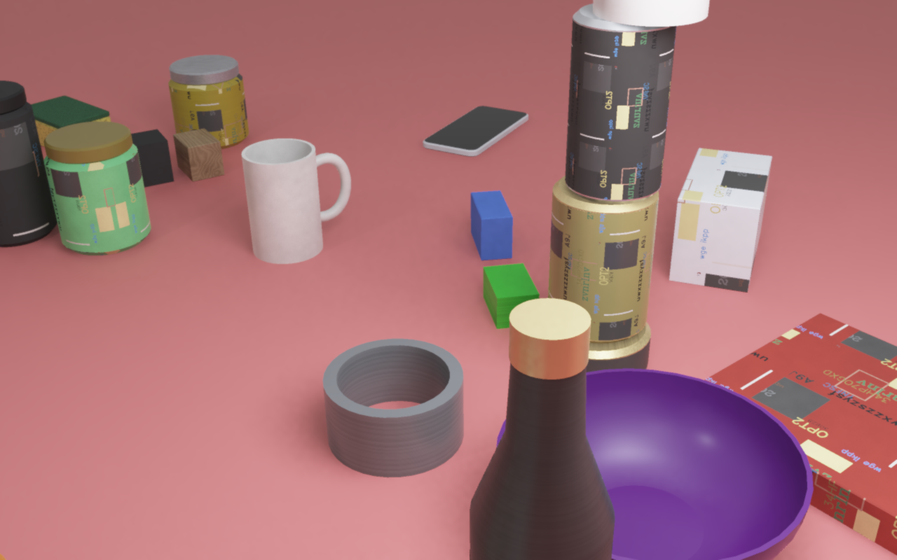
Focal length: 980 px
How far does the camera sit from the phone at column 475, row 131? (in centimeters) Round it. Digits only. 119
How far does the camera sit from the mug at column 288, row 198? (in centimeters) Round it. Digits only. 88
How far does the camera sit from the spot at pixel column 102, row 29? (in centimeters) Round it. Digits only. 168
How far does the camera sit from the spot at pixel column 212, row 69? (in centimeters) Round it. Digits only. 113
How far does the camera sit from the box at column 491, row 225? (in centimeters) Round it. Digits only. 89
